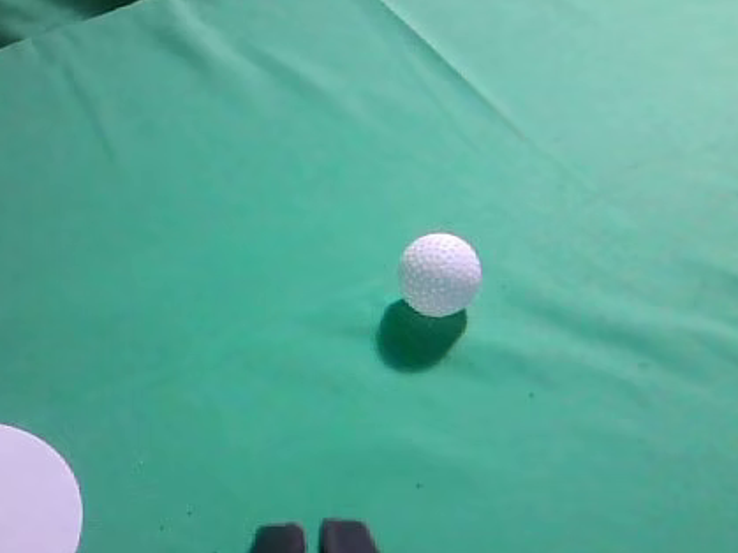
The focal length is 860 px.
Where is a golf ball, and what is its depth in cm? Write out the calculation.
Position in the image: (442, 275)
Endpoints: (441, 233), (441, 316)
Size in the image = 316 - 233 = 83 px
Actual size ≈ 3.9 cm
Distance from the camera = focal length · actual size / size in the image = 860 · 3.9 / 83 = 40.4 cm
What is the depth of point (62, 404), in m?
0.43
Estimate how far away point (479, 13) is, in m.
0.60
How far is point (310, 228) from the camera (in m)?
0.48
